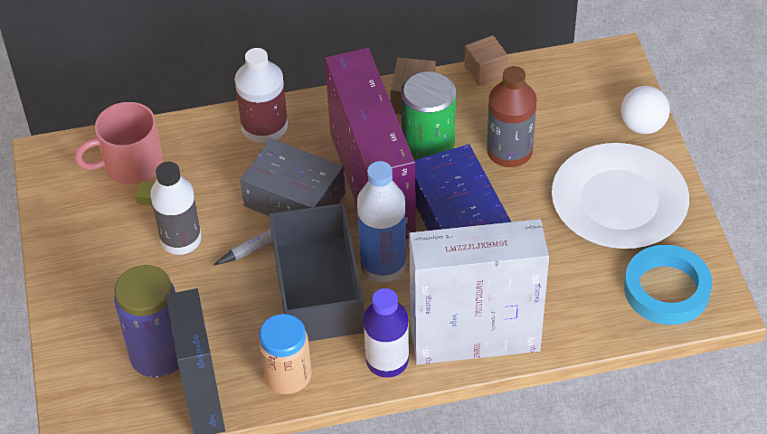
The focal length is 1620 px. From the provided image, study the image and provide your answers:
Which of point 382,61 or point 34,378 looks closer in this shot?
point 34,378

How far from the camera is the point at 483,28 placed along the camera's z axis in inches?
107.22

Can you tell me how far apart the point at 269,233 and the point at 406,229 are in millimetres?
182

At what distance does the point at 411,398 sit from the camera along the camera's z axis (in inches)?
78.63

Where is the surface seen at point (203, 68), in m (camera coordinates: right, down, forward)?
(-0.295, -0.244, 2.657)

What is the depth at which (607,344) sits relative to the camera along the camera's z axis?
2.039m

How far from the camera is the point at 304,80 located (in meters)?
2.728

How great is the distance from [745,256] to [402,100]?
42.88 inches

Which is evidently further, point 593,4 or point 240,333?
point 593,4

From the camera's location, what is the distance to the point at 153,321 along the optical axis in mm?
1925

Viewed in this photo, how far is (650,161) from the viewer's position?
7.248ft

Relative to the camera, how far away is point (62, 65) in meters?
2.586

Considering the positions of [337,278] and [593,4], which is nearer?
[337,278]

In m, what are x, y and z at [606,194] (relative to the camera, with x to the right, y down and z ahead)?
(0.301, -0.030, 2.185)

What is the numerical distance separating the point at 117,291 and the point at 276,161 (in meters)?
0.337

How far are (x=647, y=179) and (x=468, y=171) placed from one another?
0.826ft

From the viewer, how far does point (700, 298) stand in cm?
205.0
